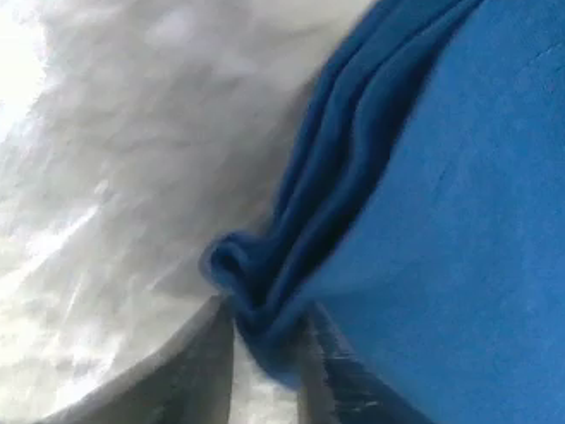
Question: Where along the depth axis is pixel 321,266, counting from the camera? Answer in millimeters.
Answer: 166 millimeters

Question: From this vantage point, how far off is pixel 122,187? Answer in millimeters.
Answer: 153 millimeters

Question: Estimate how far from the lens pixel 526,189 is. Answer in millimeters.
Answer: 171 millimeters

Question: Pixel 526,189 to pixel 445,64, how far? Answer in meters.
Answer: 0.043 meters

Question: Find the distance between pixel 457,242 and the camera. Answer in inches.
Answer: 6.9 inches

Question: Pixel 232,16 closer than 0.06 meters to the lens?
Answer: no

